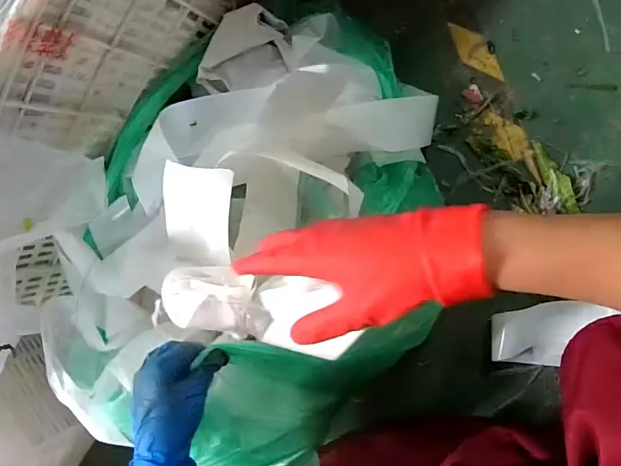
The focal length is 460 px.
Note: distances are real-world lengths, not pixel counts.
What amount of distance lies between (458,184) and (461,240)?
0.409 meters

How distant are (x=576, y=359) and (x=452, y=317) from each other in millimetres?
244

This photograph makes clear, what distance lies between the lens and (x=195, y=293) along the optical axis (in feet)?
1.362

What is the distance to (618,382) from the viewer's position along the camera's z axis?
0.988 ft

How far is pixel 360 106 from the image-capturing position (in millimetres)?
491

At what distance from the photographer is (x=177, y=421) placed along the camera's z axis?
35.2 cm

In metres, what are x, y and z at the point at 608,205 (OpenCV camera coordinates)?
(0.401, -0.041, 0.531)

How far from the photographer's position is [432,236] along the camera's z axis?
9.65 inches

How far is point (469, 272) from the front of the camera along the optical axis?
230 millimetres

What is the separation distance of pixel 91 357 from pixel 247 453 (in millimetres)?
260

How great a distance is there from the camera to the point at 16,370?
30.07 inches

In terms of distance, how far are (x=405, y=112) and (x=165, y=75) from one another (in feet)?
1.019

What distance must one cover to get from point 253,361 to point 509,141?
44.0 centimetres

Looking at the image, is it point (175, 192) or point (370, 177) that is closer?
point (175, 192)

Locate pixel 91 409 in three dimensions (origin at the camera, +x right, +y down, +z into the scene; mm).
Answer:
(-270, 209, 487)

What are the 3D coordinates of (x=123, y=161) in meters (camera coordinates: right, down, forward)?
(-0.233, -0.089, 0.537)

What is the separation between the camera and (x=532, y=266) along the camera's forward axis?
232mm

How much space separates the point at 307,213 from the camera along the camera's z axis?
48.7cm

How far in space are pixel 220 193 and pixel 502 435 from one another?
1.324ft
